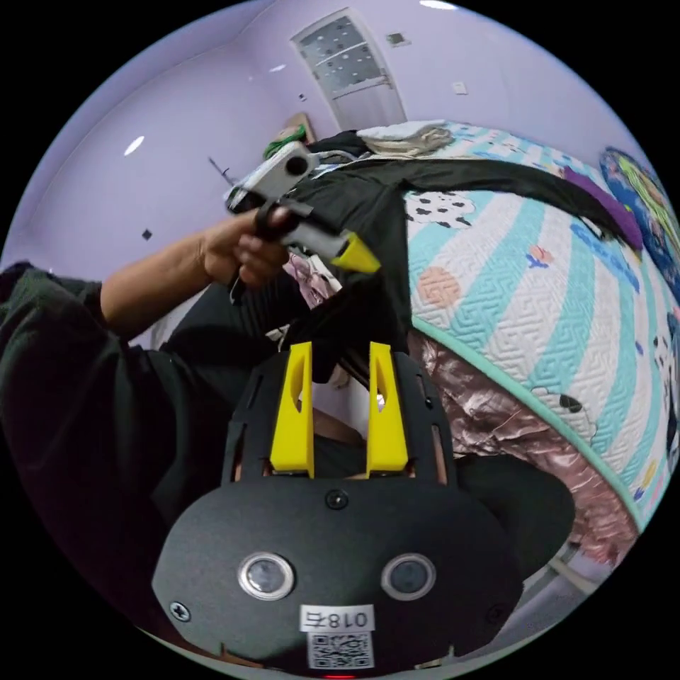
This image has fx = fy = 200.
Estimate the camera's range to the spot at (426,304). Measure in centimetres. Number only.
29.6
What distance is there between the spot at (426,304) and the spot at (399,410)? Measure in centimetres. Number only.
26.1
At what distance from the camera does the spot at (412,265) appear? Measure in centimetres. Number only.
30.9
In the actual world, the spot at (348,188) is how far from the spot at (189,213)? Measure in centimetres. Number only.
261.2
